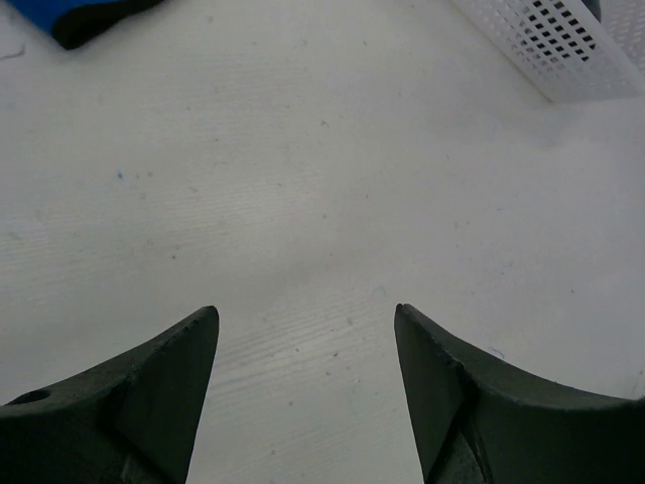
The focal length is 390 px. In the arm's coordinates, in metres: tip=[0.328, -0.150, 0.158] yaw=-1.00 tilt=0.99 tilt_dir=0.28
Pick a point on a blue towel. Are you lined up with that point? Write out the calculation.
Blue towel: at (73, 20)
Going straight down, the gripper lands at: (232, 294)
Error right in the picture ~ -0.103 m
Error up in the picture ~ 0.161 m
Picture right, in the arm's axes = (cos(yaw), sin(yaw)) = (cos(-1.00), sin(-1.00)) = (0.540, -0.841)
Picture up, in the arm's axes = (-sin(yaw), cos(yaw)) = (0.841, 0.540)
Move = error right * picture right + error up * picture up = -0.103 * (0.540, -0.841) + 0.161 * (0.841, 0.540) = (0.080, 0.174) m
Goal = tip + move = (0.328, -0.150) + (0.080, 0.174) = (0.408, 0.024) m
Length of the move = sqrt(0.080**2 + 0.174**2) = 0.192 m
Lined up (within 0.02 m)? 0.192 >= 0.02, so no
